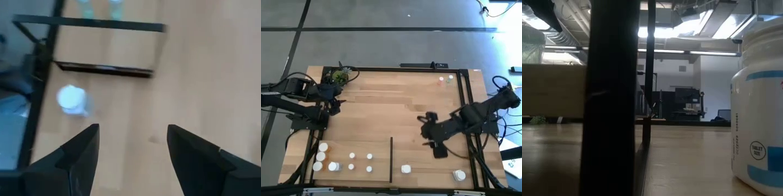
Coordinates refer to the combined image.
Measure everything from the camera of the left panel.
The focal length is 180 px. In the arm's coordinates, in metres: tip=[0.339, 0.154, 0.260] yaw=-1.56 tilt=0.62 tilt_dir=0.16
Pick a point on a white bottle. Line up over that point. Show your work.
White bottle: at (71, 99)
Where the gripper would land: (135, 142)
Error right in the picture ~ -0.106 m
Error up in the picture ~ 0.068 m
Picture right, in the arm's axes = (cos(yaw), sin(yaw)) = (cos(-1.56), sin(-1.56)) = (0.011, -1.000)
Picture up, in the arm's axes = (-sin(yaw), cos(yaw)) = (1.000, 0.011)
Move = error right * picture right + error up * picture up = -0.106 * (0.011, -1.000) + 0.068 * (1.000, 0.011) = (0.067, 0.107) m
Target = tip + move = (0.339, 0.154) + (0.067, 0.107) = (0.406, 0.261) m
Distance to move = sqrt(0.067**2 + 0.107**2) = 0.126 m
Already lined up (within 0.02 m)? 0.126 >= 0.02, so no
